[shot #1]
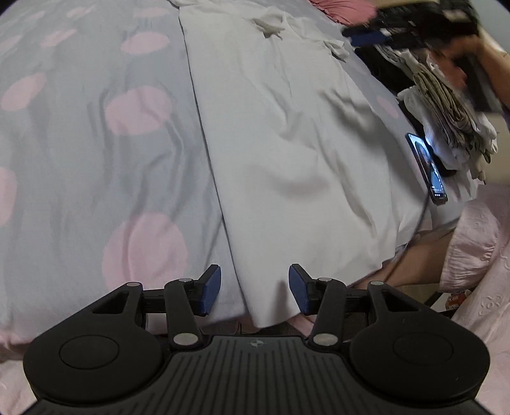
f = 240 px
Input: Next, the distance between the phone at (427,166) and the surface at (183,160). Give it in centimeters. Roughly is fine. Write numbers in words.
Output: Forty-five centimetres
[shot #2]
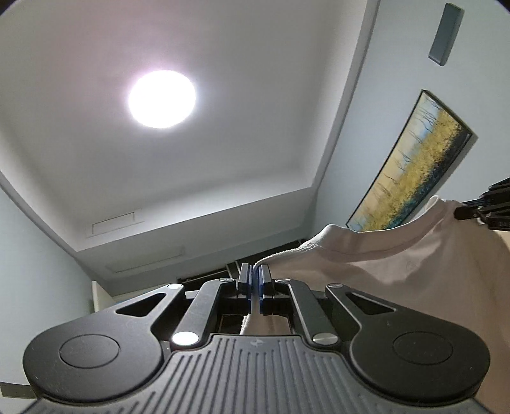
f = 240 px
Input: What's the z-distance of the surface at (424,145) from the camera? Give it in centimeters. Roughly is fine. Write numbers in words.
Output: One hundred twenty-one centimetres
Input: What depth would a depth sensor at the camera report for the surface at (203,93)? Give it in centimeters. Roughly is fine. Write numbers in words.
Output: One hundred sixty-five centimetres
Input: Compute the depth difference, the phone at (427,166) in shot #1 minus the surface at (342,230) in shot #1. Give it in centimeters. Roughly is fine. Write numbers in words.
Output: Fourteen centimetres
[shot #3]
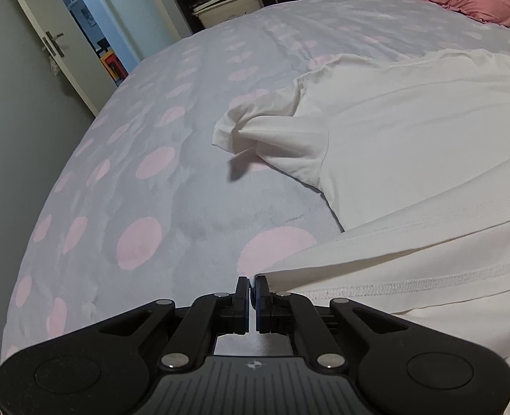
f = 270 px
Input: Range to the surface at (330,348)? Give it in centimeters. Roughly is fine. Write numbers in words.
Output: Six centimetres
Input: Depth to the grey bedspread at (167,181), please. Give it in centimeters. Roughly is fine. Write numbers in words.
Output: Thirty-six centimetres
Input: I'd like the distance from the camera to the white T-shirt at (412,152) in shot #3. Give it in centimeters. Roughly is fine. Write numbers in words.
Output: Twenty-five centimetres
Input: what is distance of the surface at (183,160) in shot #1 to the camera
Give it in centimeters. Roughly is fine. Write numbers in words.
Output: Twenty centimetres
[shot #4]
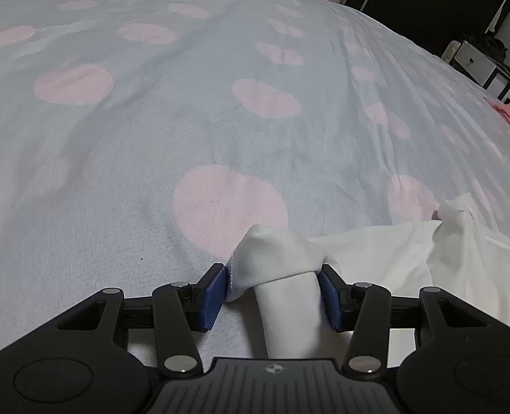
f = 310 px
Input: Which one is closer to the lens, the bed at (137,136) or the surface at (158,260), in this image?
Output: The surface at (158,260)
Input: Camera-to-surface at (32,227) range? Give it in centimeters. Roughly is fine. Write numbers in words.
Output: Fifteen centimetres
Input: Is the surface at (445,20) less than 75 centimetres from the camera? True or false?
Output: False
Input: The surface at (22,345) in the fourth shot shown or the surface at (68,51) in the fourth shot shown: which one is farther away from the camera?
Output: The surface at (68,51) in the fourth shot shown
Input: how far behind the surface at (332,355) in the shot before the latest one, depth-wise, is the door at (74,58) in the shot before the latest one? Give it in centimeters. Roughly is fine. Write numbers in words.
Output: One hundred forty centimetres
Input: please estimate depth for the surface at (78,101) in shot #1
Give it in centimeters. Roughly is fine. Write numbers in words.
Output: Nineteen centimetres
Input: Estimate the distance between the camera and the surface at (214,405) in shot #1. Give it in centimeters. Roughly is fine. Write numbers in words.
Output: Four centimetres
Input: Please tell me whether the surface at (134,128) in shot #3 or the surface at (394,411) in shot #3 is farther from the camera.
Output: The surface at (134,128) in shot #3
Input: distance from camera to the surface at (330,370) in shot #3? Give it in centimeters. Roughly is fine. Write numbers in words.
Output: Five centimetres
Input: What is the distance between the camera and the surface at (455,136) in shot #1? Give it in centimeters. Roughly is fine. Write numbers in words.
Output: Thirty-five centimetres
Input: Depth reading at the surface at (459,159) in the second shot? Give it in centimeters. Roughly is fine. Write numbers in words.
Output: One hundred centimetres
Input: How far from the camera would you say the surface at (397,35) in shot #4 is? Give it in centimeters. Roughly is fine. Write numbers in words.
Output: Ninety-nine centimetres
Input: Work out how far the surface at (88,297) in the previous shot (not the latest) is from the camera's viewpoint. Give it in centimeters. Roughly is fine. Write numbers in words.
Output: Twenty-eight centimetres
